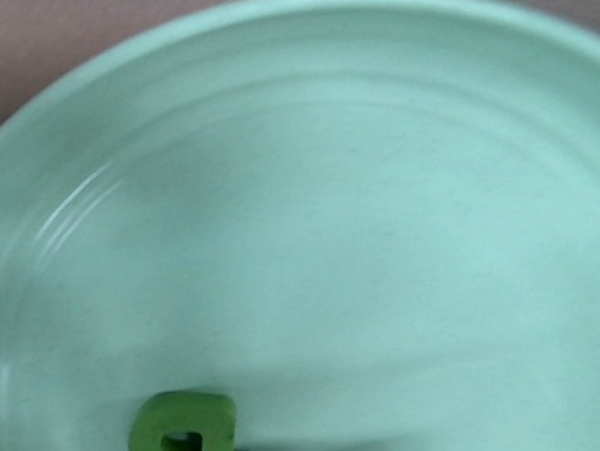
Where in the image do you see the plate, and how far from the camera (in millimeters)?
(387,195), 141 millimeters

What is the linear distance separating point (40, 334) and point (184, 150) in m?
0.055

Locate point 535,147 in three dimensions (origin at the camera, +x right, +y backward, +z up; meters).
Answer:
(0.048, -0.138, 0.016)

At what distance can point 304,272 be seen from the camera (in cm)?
14.4

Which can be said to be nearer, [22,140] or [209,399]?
[22,140]

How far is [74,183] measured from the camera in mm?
129

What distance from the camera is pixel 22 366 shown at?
0.466 ft

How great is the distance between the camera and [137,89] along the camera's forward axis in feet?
0.385

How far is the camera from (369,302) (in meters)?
0.148

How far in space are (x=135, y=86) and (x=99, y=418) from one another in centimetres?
8.2

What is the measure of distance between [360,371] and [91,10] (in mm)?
100

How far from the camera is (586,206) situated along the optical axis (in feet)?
0.469

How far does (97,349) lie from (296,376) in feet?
0.156

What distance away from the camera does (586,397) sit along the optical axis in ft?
0.519

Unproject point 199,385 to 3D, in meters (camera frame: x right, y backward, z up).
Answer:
(-0.024, -0.149, -0.038)

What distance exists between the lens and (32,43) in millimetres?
130

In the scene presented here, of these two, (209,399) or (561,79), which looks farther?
(209,399)
